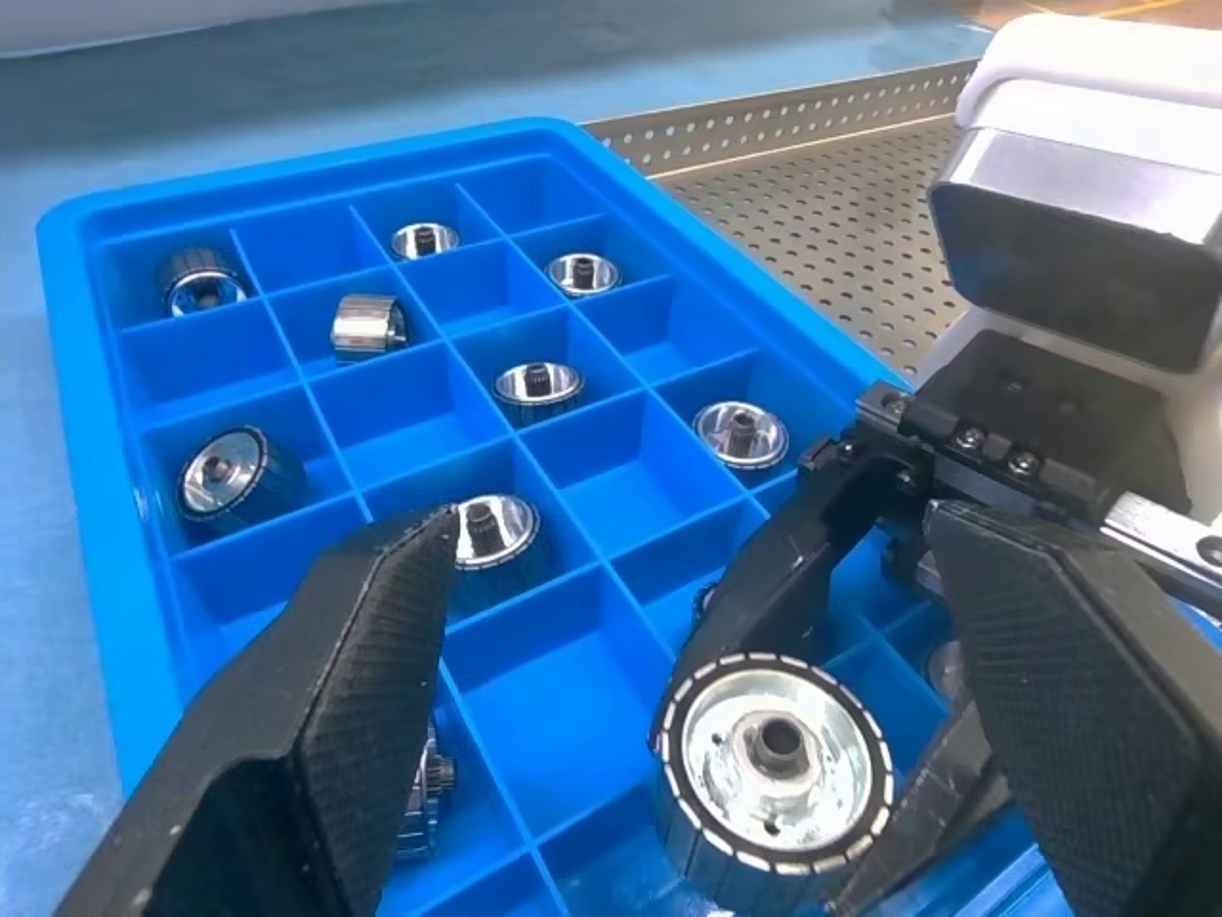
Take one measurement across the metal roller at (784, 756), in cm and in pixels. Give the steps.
Actual size ≈ 4.2 cm
Edges: (675, 866), (848, 693)
Size in pixels = √((848 − 675)² + (866 − 693)²) = 245 px
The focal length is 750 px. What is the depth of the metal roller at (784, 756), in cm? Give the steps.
Distance = focal length × actual size ÷ size in pixels = 750 × 4.2 ÷ 245 = 12.9 cm
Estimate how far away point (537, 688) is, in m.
0.213
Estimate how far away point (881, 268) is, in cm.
40.6
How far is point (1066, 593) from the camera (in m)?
0.073
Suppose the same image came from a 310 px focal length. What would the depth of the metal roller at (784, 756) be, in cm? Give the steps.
Distance = focal length × actual size ÷ size in pixels = 310 × 4.2 ÷ 245 = 5.3 cm
